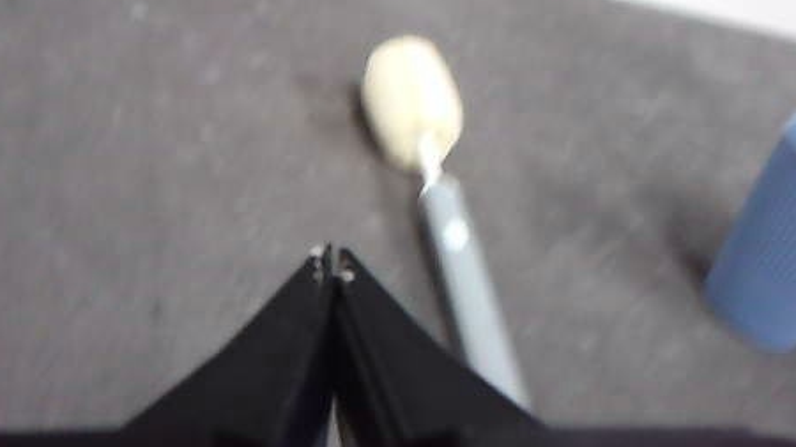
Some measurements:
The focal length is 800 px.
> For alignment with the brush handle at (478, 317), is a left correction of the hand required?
No.
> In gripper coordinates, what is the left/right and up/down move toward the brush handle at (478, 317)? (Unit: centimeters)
right: 6.4 / down: 13.5
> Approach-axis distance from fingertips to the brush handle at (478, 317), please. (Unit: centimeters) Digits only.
18.4
